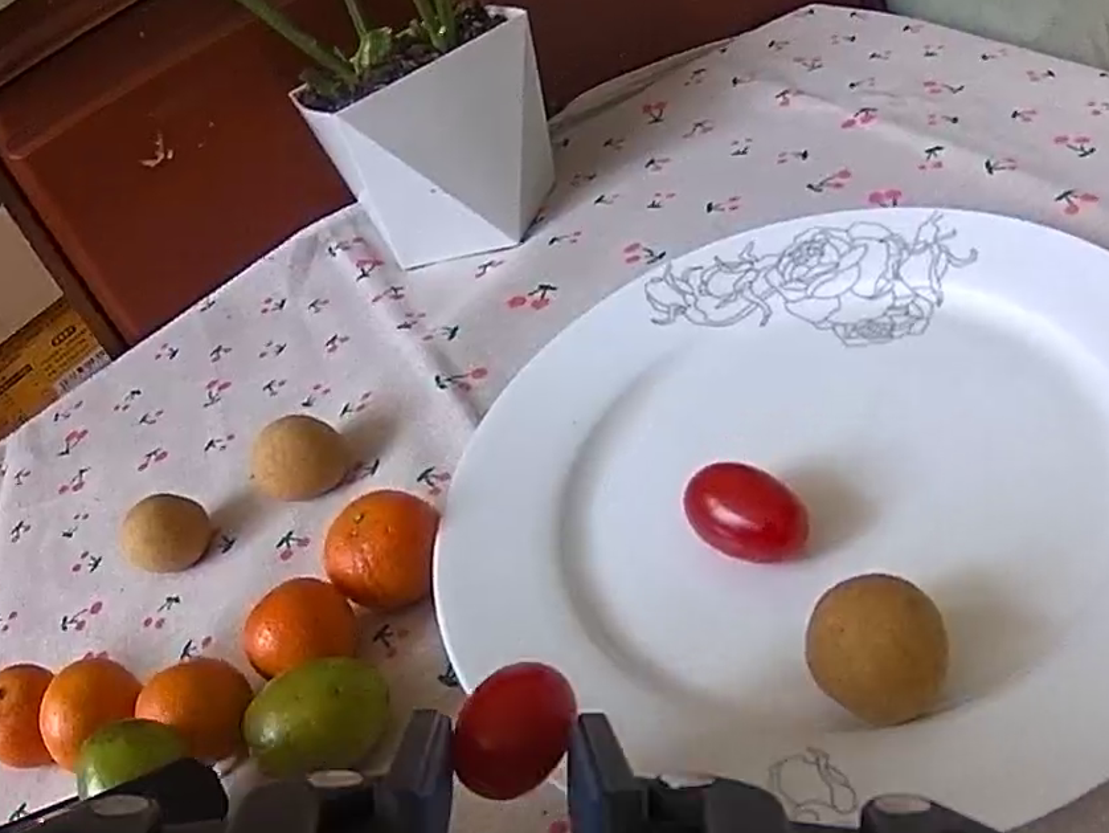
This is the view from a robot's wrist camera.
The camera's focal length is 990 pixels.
Q1. Sweeping upward from the bottom border of the picture, would the red cherry tomato at pixel (741, 506) be reached before the brown round fruit at pixel (874, 638)?
A: no B: yes
A1. A

Q2. Cropping slivers off the image's upper edge, which object is lost sooner, the brown round fruit at pixel (874, 638) or the red cherry tomato at pixel (741, 506)?
A: the brown round fruit B: the red cherry tomato
A2. B

Q3. Imagine arms parked at each side of the frame. Which arm, right or left, would need to stretch less to reach the white plate at pixel (998, 417)?
A: left B: right
A3. B

Q4. If the robot was trying to centre the red cherry tomato at pixel (741, 506), did its aim overshoot to the left?
A: no B: yes
A4. B

